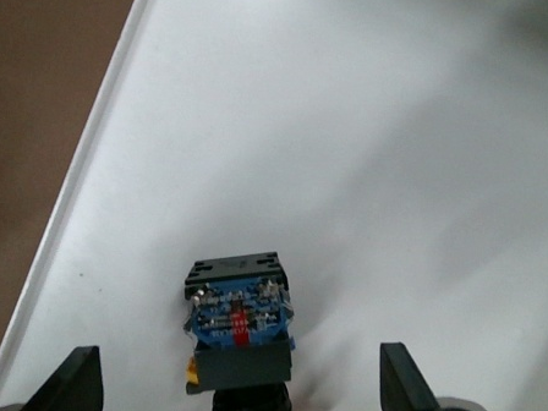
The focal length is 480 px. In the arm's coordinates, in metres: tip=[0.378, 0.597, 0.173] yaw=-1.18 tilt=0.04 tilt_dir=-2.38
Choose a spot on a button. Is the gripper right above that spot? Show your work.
Button: at (239, 351)
Where the gripper would land: (240, 351)
Gap right in the image ≈ 0.000 m
Gap up in the image ≈ 0.000 m
Image right, in the arm's axes = (cos(yaw), sin(yaw)) = (cos(-1.18), sin(-1.18)) = (0.381, -0.925)
Image up, in the arm's axes = (-sin(yaw), cos(yaw)) = (0.925, 0.381)
Move = gap right × image right + gap up × image up = 0.000 × (0.381, -0.925) + 0.000 × (0.925, 0.381) = (0.000, 0.000) m
Target = tip + move = (0.378, 0.597) + (0.000, 0.000) = (0.378, 0.597) m
Length of the move = √(0.000² + 0.000²) = 0.000 m
Lined up (within 0.02 m)? 0.000 < 0.02, so yes
